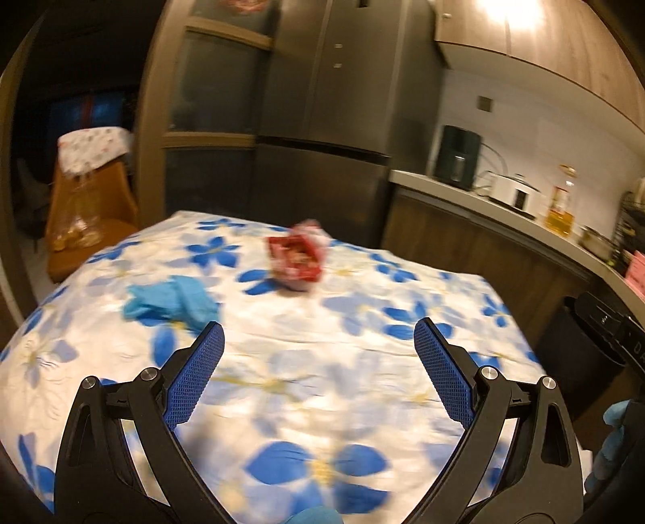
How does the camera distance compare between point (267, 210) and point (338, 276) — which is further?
point (267, 210)

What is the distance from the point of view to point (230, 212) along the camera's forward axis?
4.301ft

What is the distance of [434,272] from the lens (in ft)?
1.65

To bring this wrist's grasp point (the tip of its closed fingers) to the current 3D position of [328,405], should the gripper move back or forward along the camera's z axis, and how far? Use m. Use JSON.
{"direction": "forward", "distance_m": 0.046}

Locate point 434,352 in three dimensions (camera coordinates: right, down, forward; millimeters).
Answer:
(47, 39, 87)

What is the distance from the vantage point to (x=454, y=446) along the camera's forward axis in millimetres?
141

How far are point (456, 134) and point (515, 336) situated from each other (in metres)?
1.02

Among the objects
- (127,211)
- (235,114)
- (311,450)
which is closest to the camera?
(311,450)

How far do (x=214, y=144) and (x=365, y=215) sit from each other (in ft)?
2.65

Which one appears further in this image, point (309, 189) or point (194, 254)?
point (309, 189)

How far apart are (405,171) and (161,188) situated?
43.15 inches

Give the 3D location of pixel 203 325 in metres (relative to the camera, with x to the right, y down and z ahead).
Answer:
(-0.110, 0.065, 0.208)

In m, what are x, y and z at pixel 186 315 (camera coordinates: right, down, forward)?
(-0.134, 0.059, 0.215)

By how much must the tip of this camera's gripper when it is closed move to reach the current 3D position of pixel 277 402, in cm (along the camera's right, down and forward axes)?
(-3.4, 8.2, 4.1)

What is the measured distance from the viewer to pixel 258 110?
109.9 centimetres

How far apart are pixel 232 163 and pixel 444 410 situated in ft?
4.34

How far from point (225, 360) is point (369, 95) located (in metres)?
0.91

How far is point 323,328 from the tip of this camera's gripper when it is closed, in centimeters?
14.0

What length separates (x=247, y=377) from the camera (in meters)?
0.19

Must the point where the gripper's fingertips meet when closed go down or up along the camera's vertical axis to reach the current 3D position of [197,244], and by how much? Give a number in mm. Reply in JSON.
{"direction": "up", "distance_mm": 56}

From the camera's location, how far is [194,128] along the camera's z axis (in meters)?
0.95

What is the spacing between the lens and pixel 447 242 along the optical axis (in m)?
0.85

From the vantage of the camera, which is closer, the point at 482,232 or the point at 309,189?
the point at 482,232

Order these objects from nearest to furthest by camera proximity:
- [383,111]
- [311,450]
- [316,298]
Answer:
[311,450], [316,298], [383,111]

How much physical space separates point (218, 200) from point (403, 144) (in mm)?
959

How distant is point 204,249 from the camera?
14.47 inches

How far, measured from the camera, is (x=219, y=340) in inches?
4.11
